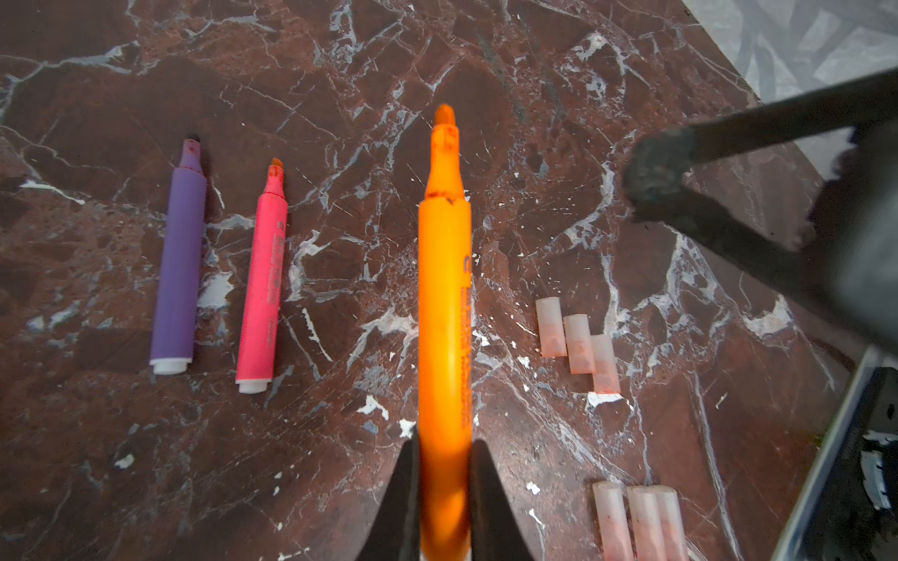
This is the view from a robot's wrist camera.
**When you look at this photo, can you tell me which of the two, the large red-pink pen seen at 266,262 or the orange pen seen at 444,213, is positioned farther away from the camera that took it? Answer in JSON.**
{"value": "large red-pink pen"}

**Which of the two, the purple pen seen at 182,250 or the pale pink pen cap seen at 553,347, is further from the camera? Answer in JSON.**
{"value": "pale pink pen cap"}

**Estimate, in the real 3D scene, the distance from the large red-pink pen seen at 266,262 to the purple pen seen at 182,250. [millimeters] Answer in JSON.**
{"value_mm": 39}

